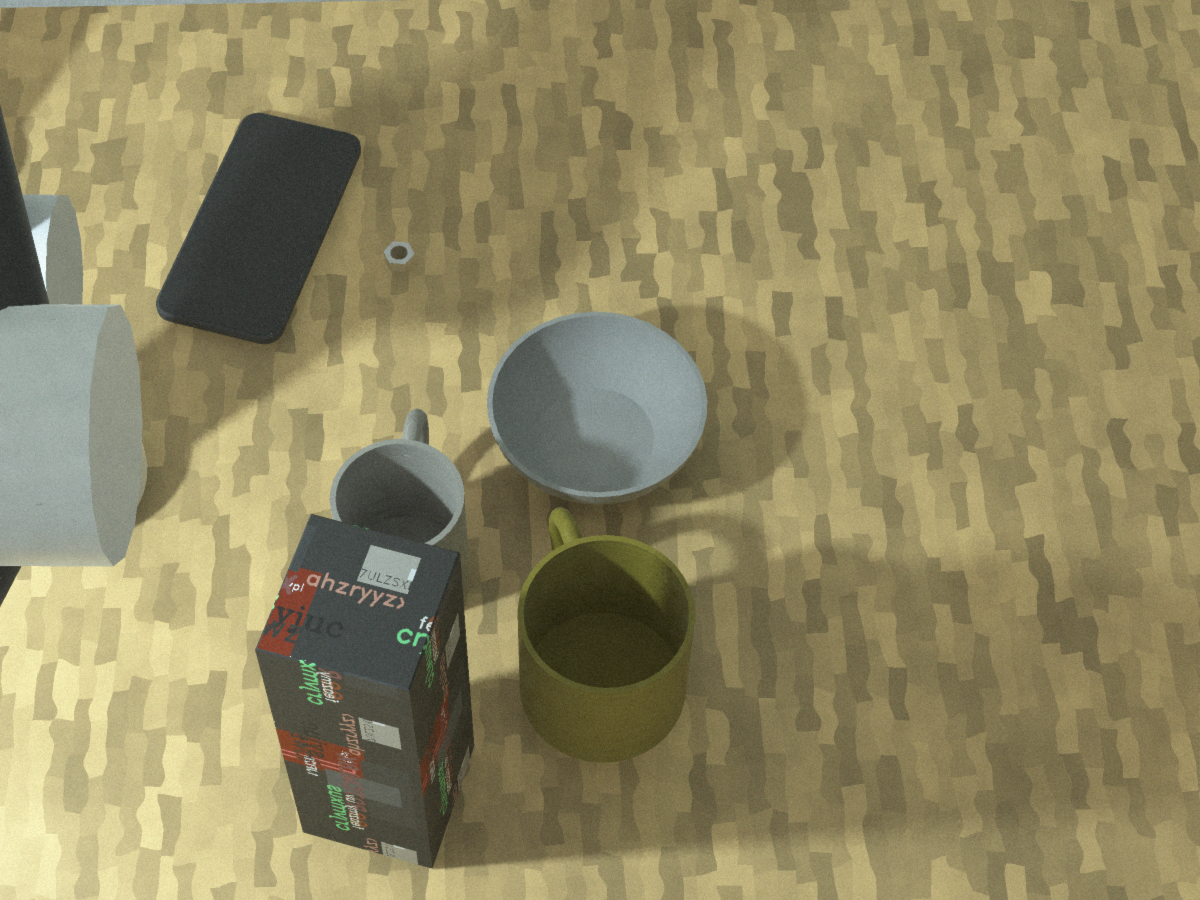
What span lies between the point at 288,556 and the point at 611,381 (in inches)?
8.26

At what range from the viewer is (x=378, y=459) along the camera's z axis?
1.136 metres

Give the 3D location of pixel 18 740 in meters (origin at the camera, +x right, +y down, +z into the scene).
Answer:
(-0.303, 0.151, 1.122)

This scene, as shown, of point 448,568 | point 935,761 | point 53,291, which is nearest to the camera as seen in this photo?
point 448,568

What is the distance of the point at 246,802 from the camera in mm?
1107

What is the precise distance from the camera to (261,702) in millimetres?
1136

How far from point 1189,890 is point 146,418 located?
62.1cm

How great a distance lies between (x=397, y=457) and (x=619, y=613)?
146mm

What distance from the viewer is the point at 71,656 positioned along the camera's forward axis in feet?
3.768

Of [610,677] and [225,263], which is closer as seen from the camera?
[610,677]

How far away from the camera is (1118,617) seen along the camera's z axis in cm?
117.3

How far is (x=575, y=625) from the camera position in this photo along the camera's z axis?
3.803ft

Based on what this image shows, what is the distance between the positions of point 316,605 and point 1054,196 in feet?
1.983

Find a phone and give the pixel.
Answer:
(259, 228)

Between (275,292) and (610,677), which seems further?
(275,292)

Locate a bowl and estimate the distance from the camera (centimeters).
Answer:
(596, 407), 123.2 centimeters

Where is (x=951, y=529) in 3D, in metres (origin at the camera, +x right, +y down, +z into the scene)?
(0.195, 0.044, 1.200)

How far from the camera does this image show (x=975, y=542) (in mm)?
1196

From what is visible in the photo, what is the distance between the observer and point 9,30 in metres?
1.379
